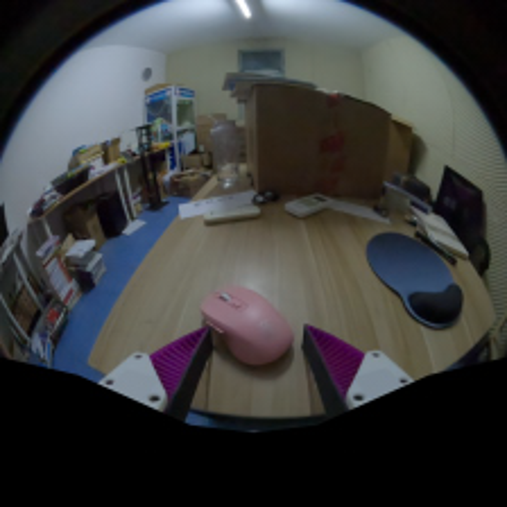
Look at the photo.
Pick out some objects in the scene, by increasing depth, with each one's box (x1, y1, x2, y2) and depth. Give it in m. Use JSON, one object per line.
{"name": "pink computer mouse", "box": [201, 285, 294, 364], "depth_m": 0.165}
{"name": "white power strip", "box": [204, 204, 260, 224], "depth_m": 0.414}
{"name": "large cardboard box", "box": [244, 84, 392, 199], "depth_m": 0.431}
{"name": "white paper sheet", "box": [328, 199, 392, 224], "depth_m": 0.454}
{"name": "white paper sheet", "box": [179, 190, 256, 220], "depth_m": 0.492}
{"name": "clear plastic bottle", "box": [210, 120, 240, 188], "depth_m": 0.504}
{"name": "large cardboard box", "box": [385, 115, 414, 181], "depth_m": 1.349}
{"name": "large cardboard box", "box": [102, 138, 120, 165], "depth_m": 1.664}
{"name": "large cardboard box", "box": [195, 113, 226, 152], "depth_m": 2.656}

